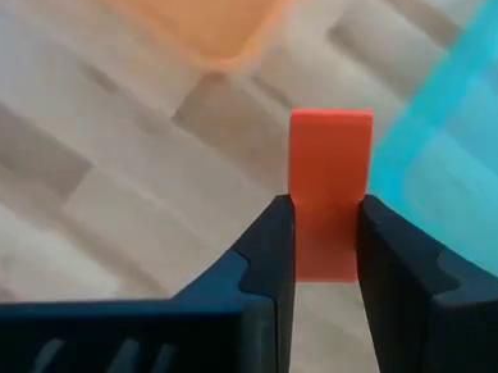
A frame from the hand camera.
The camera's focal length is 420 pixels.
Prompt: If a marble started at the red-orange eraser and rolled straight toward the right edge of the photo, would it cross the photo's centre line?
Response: no

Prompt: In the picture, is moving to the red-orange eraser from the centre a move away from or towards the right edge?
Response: towards

